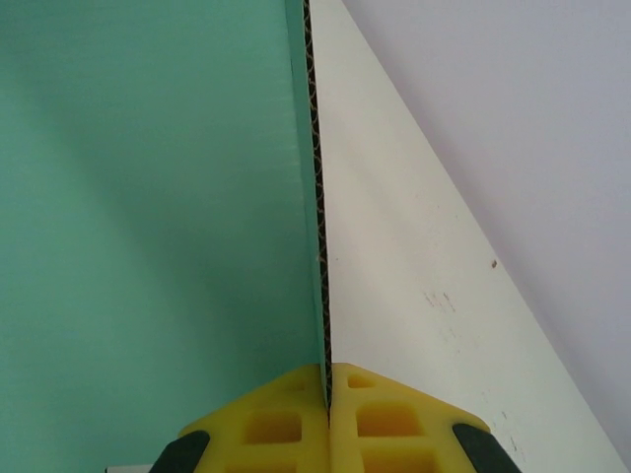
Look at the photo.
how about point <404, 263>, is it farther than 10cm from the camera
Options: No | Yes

Yes

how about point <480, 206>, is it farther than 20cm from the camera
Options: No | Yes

Yes

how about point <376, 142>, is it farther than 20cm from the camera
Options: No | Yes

Yes

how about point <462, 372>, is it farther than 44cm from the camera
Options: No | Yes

No

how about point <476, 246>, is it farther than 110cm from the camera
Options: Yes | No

No

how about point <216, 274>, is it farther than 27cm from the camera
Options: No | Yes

No

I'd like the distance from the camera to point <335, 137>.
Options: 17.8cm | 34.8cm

34.8cm

